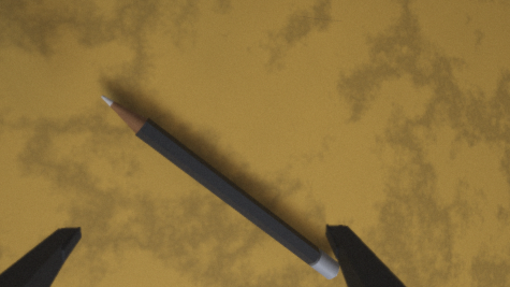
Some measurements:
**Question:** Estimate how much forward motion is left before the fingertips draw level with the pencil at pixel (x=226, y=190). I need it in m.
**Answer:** 0.052 m

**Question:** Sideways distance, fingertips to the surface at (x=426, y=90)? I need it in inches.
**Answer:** right: 5.1 in

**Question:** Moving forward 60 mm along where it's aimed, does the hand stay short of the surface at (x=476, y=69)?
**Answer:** yes

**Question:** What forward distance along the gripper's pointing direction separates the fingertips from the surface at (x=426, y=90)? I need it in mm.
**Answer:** 115 mm

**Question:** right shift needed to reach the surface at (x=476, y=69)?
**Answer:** yes

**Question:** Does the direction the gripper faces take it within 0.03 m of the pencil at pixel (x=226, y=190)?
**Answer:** yes

